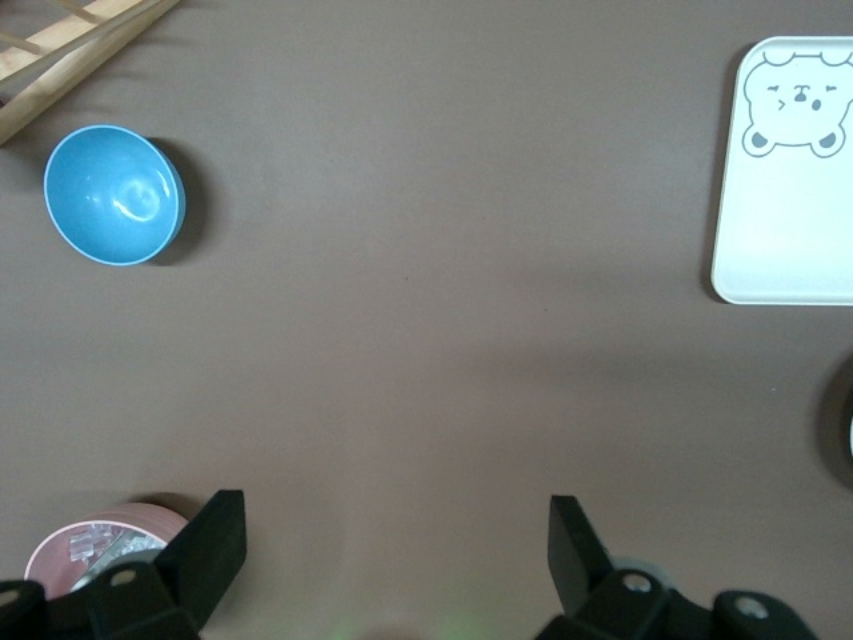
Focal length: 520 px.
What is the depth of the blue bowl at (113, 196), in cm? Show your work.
Real span: about 13.3 cm
Edge pixels: (66, 241), (158, 149)
Span in pixels = sqrt((158 - 66)^2 + (241 - 149)^2) = 130 px
Distance from the camera = focal length * real span / span in pixels = 520 * 13.3 / 130 = 53.2 cm
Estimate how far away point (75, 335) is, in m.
0.590
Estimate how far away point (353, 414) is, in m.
0.604
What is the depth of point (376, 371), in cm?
59.2
